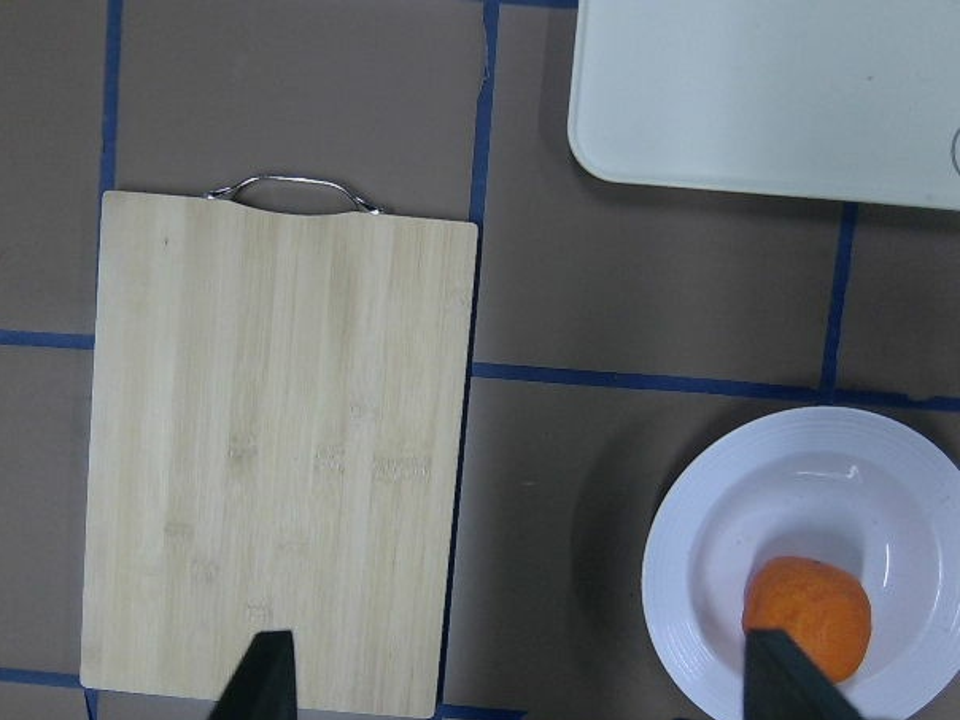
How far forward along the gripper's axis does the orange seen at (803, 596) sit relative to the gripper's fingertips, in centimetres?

27 cm from the fingertips.

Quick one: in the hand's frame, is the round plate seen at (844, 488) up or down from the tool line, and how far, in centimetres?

Move 5 cm down.

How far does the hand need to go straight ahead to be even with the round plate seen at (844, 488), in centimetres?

Approximately 32 cm.

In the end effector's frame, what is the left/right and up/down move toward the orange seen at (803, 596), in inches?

Shift 8 in to the right and 4 in down.

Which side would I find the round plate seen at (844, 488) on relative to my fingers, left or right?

Looks like right.

